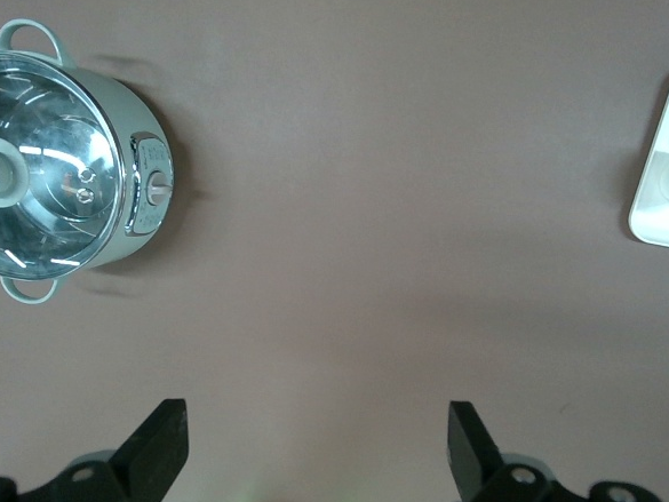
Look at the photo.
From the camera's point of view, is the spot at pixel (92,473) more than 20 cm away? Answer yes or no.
no
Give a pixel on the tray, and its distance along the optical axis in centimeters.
(662,223), 55 cm
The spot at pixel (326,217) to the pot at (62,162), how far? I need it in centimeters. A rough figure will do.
approx. 33 cm
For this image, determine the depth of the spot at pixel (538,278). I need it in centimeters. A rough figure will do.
approx. 59 cm
